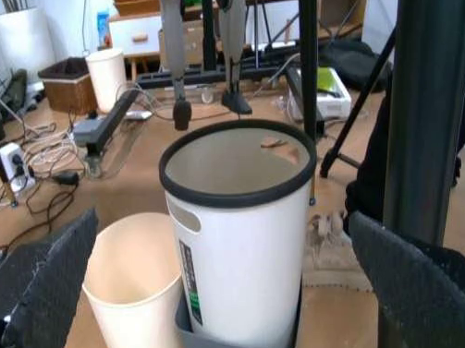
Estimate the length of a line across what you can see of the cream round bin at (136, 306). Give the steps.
Physical size ≈ 15.8 cm
Opposite edges: (93, 311), (178, 302)
Size in the image = √((178 - 93)² + (311 - 302)²) = 85 px
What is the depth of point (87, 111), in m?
2.057
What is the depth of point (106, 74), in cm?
187.1
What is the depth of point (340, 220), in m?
0.781
